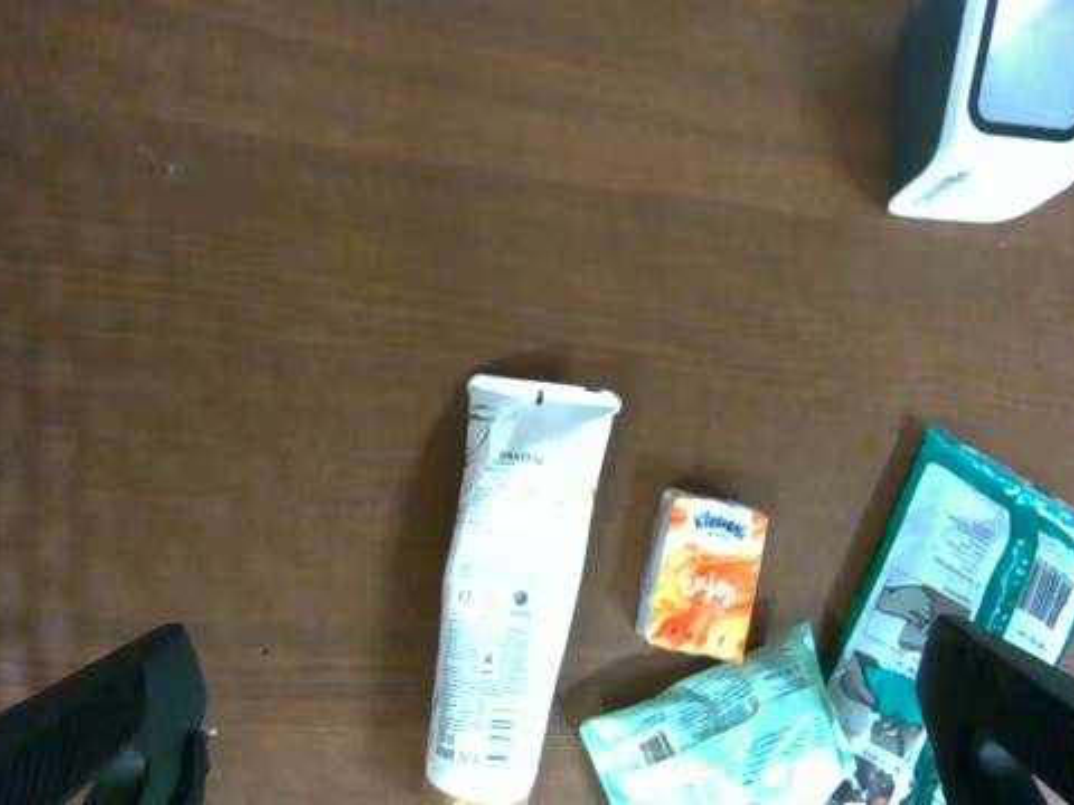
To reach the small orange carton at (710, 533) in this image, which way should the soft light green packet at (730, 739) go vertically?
Up
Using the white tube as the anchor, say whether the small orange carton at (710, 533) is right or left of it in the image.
Right
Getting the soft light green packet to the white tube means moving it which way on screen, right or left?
Left
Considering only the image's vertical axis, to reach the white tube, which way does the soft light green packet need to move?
Up
